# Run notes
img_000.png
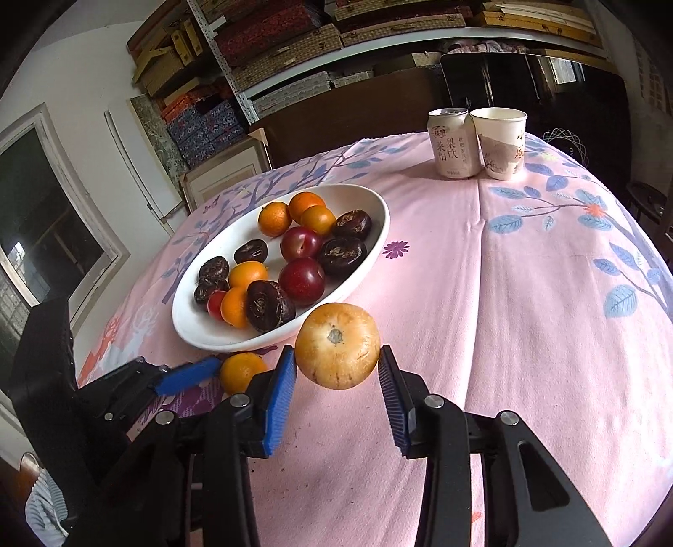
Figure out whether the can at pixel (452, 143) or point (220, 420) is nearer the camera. point (220, 420)
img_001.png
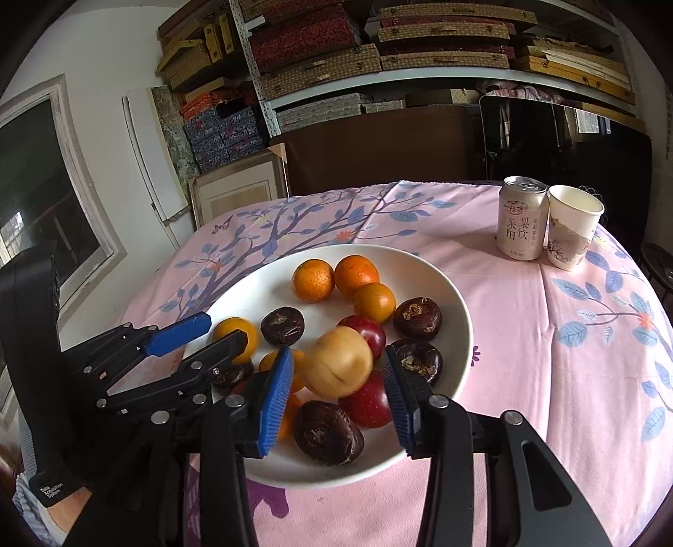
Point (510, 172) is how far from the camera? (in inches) 30.0 inches
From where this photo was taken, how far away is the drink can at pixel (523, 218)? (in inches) 8.8 inches
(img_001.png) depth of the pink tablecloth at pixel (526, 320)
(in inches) 7.6 inches
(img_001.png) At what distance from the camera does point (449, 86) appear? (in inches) 31.3 inches
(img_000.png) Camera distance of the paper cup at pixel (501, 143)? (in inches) 8.6 inches
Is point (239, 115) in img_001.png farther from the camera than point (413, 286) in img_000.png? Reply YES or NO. YES
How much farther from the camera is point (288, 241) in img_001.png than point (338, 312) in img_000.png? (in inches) 11.9 inches
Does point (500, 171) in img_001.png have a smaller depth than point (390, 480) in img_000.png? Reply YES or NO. NO
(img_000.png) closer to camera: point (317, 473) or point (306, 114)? point (317, 473)
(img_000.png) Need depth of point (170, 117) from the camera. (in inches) 43.3 inches
